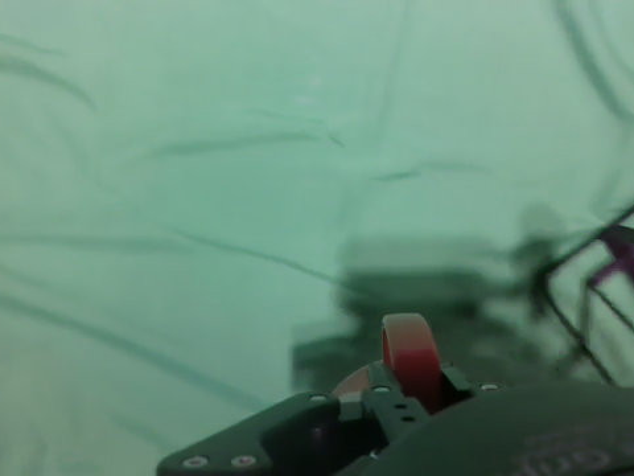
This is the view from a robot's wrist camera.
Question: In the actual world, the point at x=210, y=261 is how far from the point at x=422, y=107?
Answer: 18.1 cm

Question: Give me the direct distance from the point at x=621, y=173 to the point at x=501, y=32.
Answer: 12.6 cm

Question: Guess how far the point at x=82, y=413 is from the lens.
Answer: 43.0 cm

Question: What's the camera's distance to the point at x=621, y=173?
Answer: 41.0 cm

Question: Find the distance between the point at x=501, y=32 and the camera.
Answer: 40.3 cm

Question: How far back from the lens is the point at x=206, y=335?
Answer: 42.5 cm

